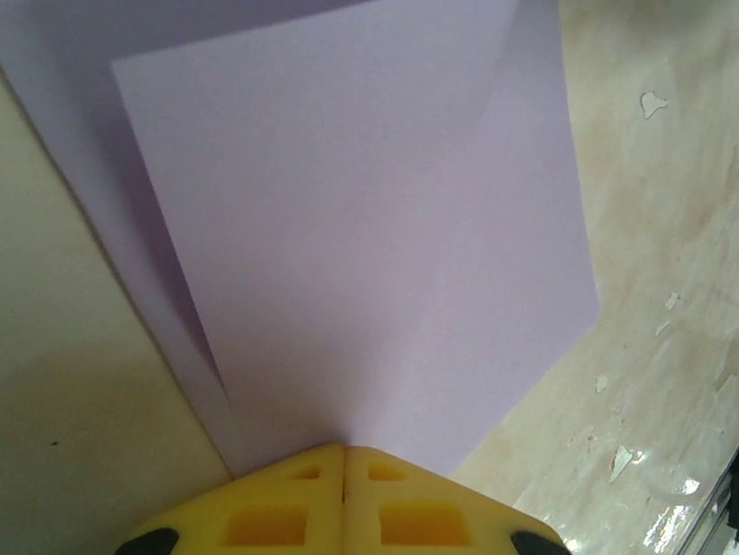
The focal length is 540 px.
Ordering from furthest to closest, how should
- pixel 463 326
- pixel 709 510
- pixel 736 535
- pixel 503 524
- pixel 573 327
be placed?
pixel 736 535
pixel 709 510
pixel 573 327
pixel 463 326
pixel 503 524

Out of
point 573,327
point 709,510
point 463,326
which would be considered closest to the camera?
point 463,326

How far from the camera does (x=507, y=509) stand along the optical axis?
70mm

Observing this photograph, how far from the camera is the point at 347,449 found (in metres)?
0.09

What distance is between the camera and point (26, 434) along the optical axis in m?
0.06

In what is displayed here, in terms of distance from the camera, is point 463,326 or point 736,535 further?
point 736,535

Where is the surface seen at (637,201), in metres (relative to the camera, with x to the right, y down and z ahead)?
(0.074, -0.021, 0.152)

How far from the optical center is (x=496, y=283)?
115 millimetres

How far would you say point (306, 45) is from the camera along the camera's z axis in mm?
73

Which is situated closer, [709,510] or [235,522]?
[235,522]

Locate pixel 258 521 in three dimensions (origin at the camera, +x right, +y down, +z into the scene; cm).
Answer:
(-1.5, 3.3, 7.1)

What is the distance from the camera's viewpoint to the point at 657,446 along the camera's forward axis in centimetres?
20.9

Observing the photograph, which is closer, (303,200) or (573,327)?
(303,200)

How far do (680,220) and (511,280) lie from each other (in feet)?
0.30

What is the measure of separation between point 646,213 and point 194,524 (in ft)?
0.48

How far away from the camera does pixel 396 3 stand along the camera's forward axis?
0.08m

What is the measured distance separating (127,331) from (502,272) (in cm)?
7.7

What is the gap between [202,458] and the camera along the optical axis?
2.98 inches

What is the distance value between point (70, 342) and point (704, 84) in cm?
18.4

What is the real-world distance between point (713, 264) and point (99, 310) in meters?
0.22

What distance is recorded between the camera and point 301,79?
0.241 feet

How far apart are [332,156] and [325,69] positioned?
0.01 m

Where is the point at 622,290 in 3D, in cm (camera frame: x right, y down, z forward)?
(7.2, 0.4, 15.8)
